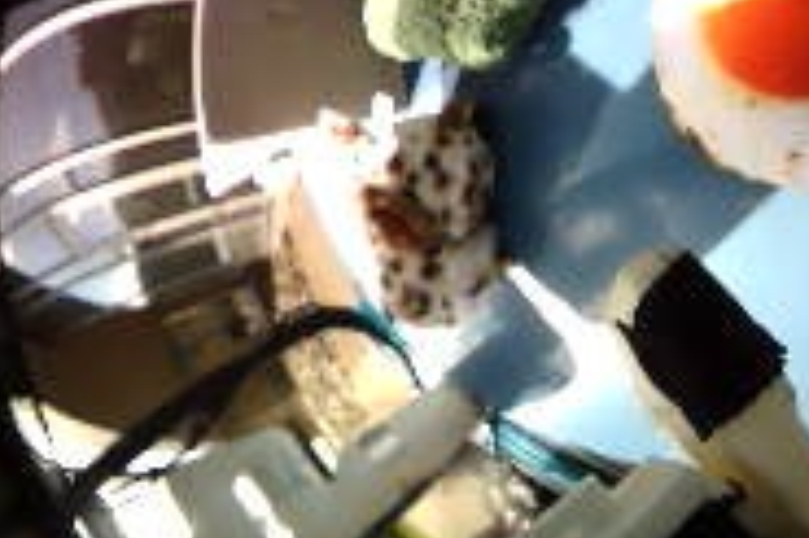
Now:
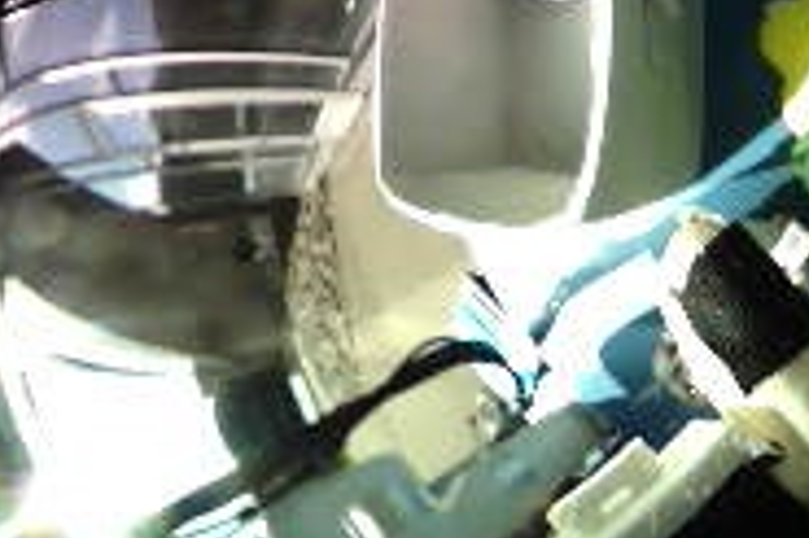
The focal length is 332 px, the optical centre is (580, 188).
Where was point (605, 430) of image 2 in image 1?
[483, 400]
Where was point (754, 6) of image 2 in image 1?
out of view
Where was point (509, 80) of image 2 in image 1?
hidden
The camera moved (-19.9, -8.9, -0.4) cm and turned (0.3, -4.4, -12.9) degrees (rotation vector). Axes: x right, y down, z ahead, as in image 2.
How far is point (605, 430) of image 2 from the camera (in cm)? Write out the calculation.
In image 1: (483, 400)
Lens distortion: too large to triangulate
Estimated depth ~ 40.8 cm
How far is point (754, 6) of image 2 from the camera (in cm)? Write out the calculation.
In image 1: out of view, so can't triangulate
Estimated depth ~ 21.7 cm
